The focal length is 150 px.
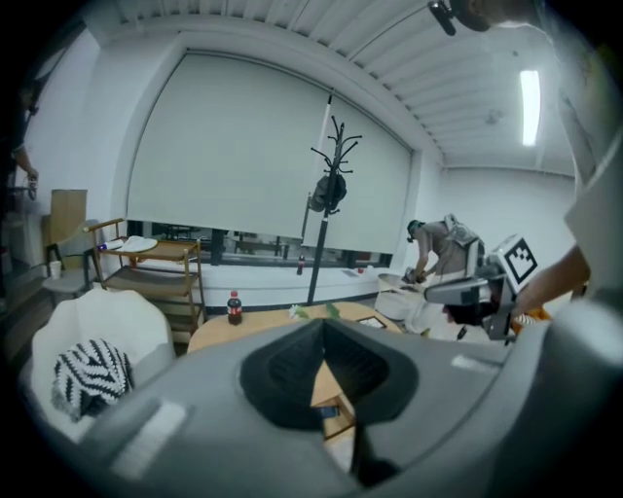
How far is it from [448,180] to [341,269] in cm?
287.0

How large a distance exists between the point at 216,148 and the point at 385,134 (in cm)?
214.4

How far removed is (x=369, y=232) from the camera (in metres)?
1.96

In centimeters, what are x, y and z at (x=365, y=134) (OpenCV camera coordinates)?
(58.9, -138.8, 158.9)

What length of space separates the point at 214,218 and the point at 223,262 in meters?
0.44

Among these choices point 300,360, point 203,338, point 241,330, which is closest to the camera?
point 300,360

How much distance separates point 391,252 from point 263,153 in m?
2.29

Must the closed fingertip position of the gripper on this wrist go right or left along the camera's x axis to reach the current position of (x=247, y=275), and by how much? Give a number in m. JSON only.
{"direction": "left", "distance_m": 0.647}

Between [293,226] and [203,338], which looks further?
[293,226]

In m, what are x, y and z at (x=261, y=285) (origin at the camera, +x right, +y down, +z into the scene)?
(-0.513, 0.380, 1.215)

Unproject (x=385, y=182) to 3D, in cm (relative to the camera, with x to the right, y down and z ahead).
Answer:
(95.1, -86.5, 191.4)

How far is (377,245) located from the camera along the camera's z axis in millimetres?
2101

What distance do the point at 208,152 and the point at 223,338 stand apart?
4.394 ft

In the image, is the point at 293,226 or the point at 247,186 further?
the point at 293,226

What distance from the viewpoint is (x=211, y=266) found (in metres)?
1.16

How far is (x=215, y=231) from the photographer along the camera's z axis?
1.14 metres

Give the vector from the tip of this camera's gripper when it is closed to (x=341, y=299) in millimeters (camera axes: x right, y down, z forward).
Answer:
(252, 627, 1572)

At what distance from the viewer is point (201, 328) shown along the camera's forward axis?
0.45 metres

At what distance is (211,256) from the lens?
3.793ft

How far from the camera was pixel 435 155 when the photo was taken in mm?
2016

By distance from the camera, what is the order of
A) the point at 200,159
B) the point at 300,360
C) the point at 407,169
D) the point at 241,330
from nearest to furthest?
the point at 300,360, the point at 241,330, the point at 200,159, the point at 407,169

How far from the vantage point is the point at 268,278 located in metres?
1.26

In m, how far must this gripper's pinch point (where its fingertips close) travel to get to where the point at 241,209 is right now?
1.32

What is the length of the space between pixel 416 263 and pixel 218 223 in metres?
3.02

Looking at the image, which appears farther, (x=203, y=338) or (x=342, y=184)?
(x=342, y=184)

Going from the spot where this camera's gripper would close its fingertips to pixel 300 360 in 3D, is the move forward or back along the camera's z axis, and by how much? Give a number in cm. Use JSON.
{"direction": "back", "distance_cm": 3.9}

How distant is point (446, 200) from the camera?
92.13 inches
